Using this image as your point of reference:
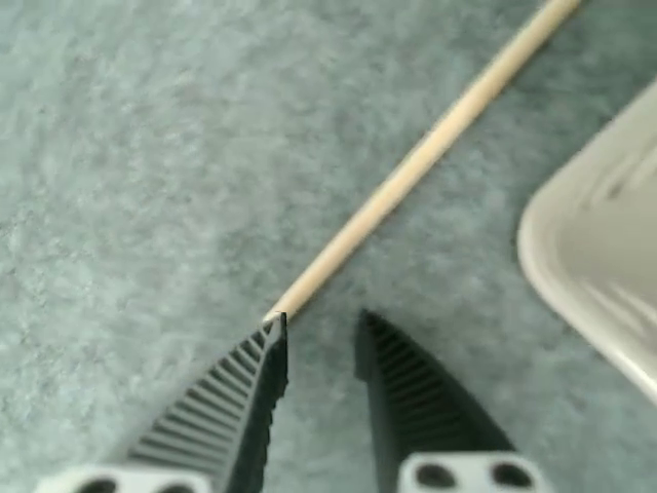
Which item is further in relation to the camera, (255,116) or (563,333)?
(255,116)

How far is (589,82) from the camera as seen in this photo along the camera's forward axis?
0.349 ft

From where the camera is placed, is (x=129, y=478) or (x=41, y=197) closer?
(x=129, y=478)

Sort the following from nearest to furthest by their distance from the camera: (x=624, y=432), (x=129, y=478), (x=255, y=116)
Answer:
(x=129, y=478), (x=624, y=432), (x=255, y=116)

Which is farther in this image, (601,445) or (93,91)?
(93,91)

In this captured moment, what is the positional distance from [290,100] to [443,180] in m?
0.05

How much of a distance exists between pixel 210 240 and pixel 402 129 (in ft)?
0.20

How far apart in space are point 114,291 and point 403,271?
88 millimetres

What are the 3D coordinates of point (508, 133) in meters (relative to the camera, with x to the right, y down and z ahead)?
(0.044, -0.027, 0.111)

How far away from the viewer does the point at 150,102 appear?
0.453 feet

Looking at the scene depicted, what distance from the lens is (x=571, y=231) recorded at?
107mm

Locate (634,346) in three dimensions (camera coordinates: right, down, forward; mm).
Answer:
(69, 22, 104)

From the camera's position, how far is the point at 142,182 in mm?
139

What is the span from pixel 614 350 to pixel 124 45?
6.13 inches

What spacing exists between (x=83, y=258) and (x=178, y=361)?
0.04 meters

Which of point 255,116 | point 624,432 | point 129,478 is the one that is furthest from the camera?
point 255,116

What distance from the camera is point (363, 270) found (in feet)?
0.40

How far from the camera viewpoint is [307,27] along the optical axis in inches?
4.92

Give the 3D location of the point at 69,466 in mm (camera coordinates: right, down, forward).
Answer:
(-81, 69, 146)

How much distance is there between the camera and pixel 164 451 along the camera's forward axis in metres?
0.08

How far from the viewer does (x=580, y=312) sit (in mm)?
107

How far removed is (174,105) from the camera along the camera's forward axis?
136mm

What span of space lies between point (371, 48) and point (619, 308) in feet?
0.28
